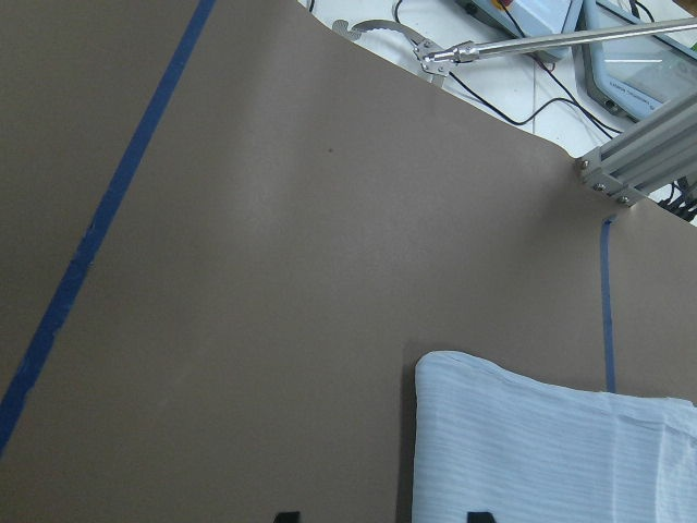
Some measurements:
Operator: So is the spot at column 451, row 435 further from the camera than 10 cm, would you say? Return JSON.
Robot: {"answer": true}
